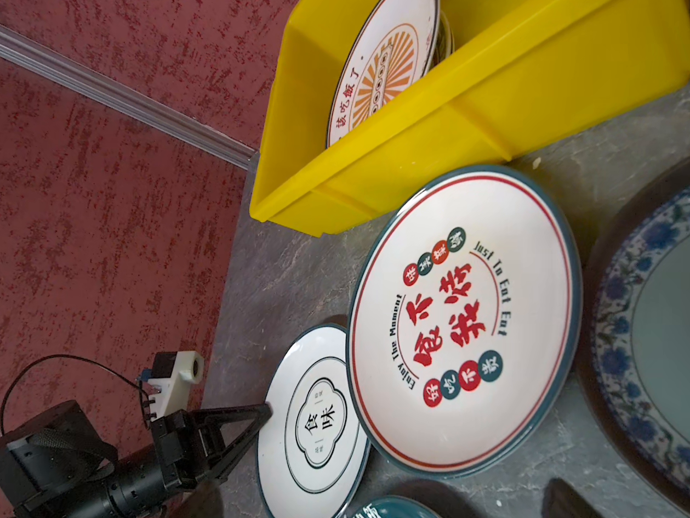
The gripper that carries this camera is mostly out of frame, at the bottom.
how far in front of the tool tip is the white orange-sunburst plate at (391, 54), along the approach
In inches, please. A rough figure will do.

approx. 14 inches

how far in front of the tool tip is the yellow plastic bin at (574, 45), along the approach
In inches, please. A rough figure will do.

approx. 5 inches

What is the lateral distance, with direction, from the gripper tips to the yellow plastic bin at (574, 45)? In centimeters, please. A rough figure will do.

9 centimeters right

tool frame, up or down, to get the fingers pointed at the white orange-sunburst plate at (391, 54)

up

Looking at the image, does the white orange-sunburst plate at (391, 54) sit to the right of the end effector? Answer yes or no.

yes

